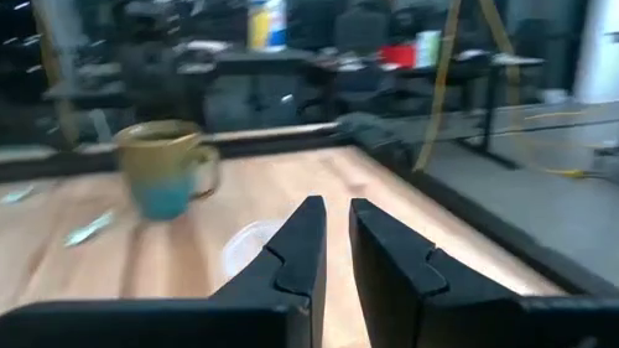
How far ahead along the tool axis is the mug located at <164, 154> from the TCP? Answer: 357mm or so.
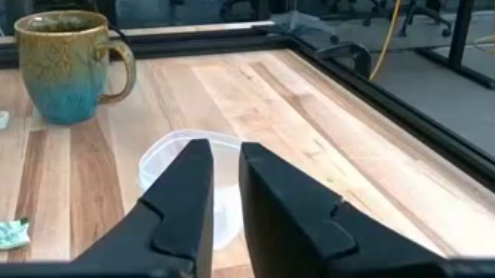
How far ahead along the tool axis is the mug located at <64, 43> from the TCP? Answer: 375mm or so.
